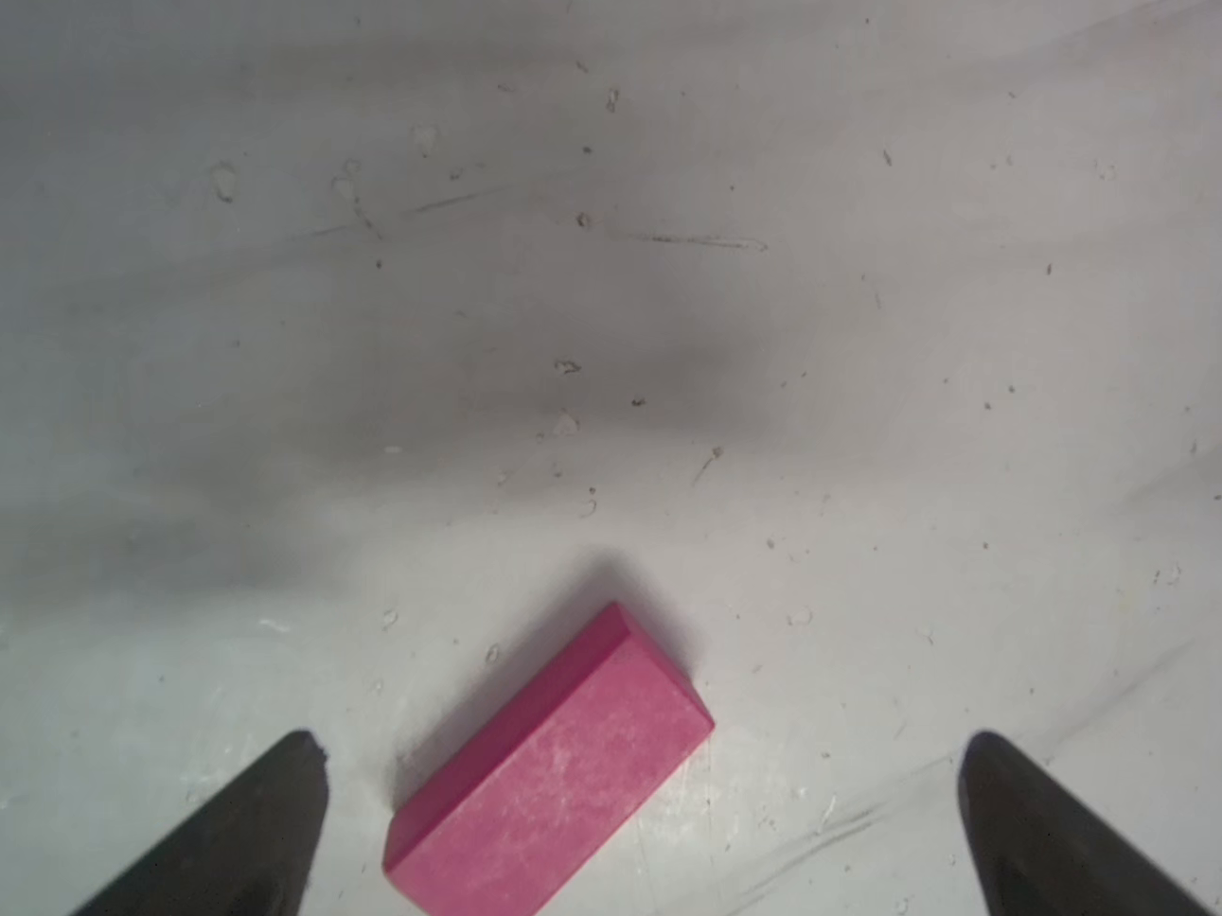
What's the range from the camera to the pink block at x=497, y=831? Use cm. 12.0 centimetres.
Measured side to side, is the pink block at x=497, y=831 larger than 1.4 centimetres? Yes.
